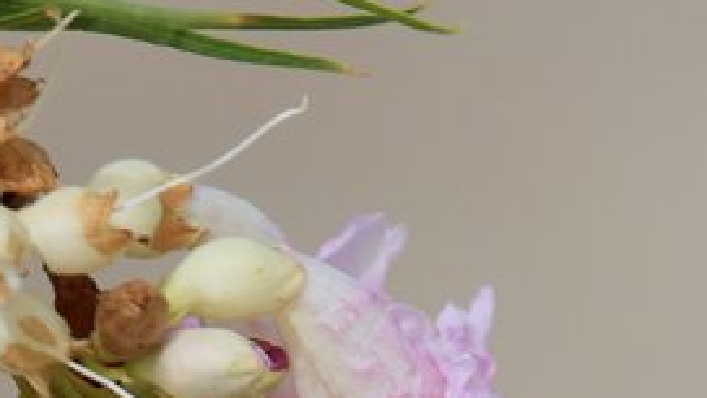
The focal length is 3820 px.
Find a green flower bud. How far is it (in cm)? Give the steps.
Position in the image: (232, 282)
Edge pixels: (165, 287), (302, 274)
Size in pixels = √((302 - 165)² + (287 - 274)²) = 138 px
Real size ≈ 1.2 cm
Distance from the camera = focal length · real size / size in pixels = 3820 · 1.2 / 138 = 33.2 cm
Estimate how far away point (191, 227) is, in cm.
33.0
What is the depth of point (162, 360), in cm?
32.3
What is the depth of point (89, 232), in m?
0.314
